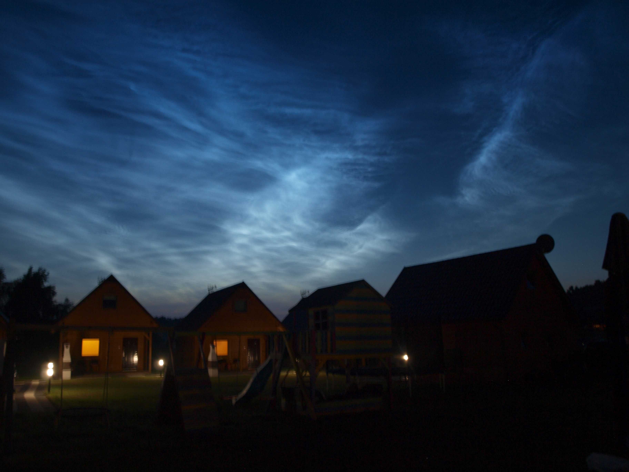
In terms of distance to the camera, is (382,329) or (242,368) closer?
(382,329)

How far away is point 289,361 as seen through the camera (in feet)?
55.9

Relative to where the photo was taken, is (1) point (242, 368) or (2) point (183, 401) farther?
(1) point (242, 368)

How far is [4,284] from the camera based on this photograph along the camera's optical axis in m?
57.6

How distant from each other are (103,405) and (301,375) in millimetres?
7798

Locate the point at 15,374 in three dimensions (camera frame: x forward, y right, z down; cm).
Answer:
(3020, -1906, 884)

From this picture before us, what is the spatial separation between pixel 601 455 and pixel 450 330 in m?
20.2

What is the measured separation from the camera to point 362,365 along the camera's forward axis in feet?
106

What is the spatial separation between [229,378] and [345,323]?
49.8 feet

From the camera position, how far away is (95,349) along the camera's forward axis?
113ft

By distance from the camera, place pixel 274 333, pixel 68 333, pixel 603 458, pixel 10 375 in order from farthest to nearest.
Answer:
pixel 68 333
pixel 274 333
pixel 10 375
pixel 603 458

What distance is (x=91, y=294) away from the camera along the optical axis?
113 feet

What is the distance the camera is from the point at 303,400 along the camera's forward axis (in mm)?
16188

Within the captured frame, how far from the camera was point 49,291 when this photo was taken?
197 ft

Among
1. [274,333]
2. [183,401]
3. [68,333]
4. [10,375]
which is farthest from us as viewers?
[68,333]

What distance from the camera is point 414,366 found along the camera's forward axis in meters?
27.2

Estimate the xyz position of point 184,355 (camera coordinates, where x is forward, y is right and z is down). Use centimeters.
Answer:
(3719, -1025, 937)

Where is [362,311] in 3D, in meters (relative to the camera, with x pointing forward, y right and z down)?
(17.75, 1.81, 2.82)

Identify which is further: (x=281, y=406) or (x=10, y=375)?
(x=281, y=406)

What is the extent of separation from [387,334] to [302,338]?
3.37 meters

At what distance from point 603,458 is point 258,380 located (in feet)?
39.0

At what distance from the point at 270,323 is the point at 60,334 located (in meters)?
14.9

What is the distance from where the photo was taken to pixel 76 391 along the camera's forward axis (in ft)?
75.0
